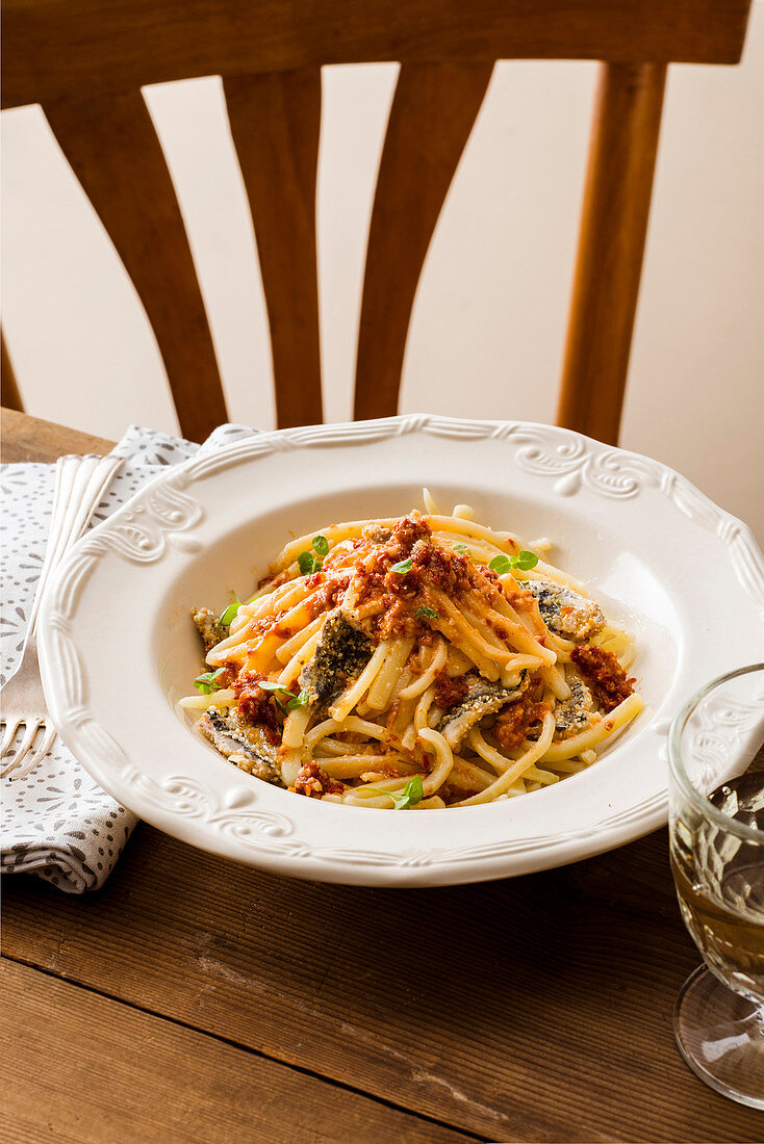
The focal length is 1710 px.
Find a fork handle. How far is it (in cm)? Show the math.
Location: (72, 512)
Edges: (26, 638), (93, 457)
Apparent size = sqrt((93 - 26)**2 + (638 - 457)**2) = 193 px
True size ~ 7.9 cm
Depth = focal length * true size / apparent size = 1710 * 7.9 / 193 = 70.0 cm
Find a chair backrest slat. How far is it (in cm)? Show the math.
Location: (612, 247)
Edges: (588, 435), (636, 65)
Apparent size = sqrt((636 - 588)**2 + (435 - 65)**2) = 373 px
True size ~ 19.8 cm
Depth = focal length * true size / apparent size = 1710 * 19.8 / 373 = 90.8 cm
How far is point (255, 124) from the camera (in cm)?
83.6
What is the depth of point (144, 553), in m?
0.648
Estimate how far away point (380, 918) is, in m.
0.565
